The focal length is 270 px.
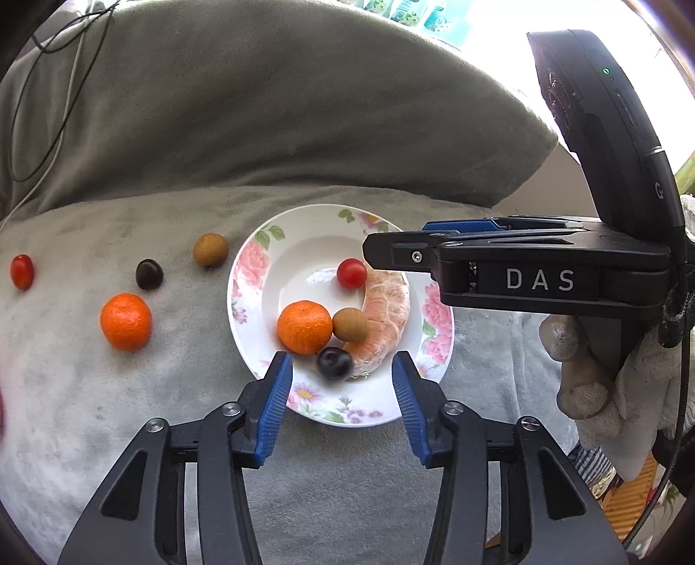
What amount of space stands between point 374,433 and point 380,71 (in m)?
0.307

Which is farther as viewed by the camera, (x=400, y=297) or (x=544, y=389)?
(x=544, y=389)

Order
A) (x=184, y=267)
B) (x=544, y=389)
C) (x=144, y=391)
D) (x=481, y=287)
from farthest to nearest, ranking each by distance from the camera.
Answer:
1. (x=544, y=389)
2. (x=184, y=267)
3. (x=144, y=391)
4. (x=481, y=287)

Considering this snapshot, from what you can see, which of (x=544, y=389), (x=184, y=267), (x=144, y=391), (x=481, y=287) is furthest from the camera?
(x=544, y=389)

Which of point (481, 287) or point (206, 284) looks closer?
point (481, 287)

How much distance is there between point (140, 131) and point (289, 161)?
0.165m

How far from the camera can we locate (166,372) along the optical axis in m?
0.149

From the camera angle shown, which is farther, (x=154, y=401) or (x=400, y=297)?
(x=400, y=297)

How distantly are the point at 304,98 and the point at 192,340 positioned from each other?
0.226 metres

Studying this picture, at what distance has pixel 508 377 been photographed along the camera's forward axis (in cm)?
23.7

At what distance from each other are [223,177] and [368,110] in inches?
6.65

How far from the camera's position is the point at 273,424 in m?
0.080

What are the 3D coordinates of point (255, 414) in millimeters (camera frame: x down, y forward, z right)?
(40, 74, -27)

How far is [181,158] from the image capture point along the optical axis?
216mm

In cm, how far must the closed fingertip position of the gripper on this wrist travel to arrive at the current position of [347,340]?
5.1

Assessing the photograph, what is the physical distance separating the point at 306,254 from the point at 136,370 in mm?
164

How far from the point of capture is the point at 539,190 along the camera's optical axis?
0.402 meters

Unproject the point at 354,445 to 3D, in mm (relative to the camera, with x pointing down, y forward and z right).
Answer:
(112, 167, 8)

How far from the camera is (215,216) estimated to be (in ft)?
0.712

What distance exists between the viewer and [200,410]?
14.7cm

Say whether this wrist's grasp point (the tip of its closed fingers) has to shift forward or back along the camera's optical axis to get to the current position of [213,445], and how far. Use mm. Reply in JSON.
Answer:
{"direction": "back", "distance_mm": 73}

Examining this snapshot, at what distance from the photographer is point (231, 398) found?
15.8cm

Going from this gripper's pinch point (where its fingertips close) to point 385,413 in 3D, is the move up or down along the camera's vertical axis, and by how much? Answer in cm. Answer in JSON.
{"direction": "down", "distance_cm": 4.8}

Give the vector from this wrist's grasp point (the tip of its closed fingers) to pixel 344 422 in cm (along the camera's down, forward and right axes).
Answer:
(4.7, 1.7, 0.1)

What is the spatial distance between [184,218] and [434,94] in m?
0.275

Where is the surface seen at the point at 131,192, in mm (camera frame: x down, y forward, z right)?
(-104, 207, -228)

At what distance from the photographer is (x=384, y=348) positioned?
0.186 m
